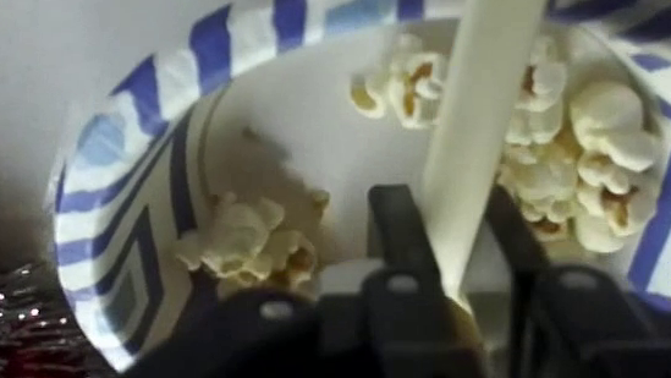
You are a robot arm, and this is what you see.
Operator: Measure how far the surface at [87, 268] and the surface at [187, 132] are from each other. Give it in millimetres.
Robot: The actual distance between the surface at [87, 268] and the surface at [187, 132] is close to 35 millimetres.
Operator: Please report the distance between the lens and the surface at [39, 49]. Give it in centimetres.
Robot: Measured from the camera, the surface at [39, 49] is 18.1 centimetres away.
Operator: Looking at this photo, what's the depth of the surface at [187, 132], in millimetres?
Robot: The distance between the lens and the surface at [187, 132] is 185 millimetres.
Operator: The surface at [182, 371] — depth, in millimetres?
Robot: The estimated depth of the surface at [182, 371] from the camera is 108 millimetres.
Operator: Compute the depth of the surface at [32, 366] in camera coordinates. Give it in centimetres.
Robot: Relative to the camera, the surface at [32, 366] sits at a depth of 22.8 centimetres.
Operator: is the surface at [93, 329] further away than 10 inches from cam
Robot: No.
